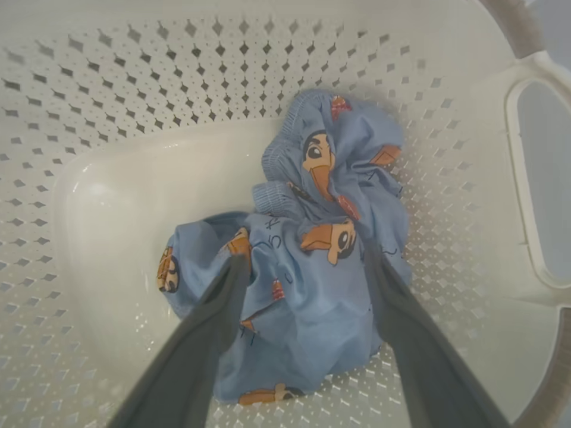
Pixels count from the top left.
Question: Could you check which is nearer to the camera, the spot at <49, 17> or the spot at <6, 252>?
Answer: The spot at <49, 17>.

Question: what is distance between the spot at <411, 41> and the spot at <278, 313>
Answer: 143 millimeters.

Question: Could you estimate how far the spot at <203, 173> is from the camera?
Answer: 187 millimeters.

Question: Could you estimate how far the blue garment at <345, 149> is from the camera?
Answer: 147 millimeters.

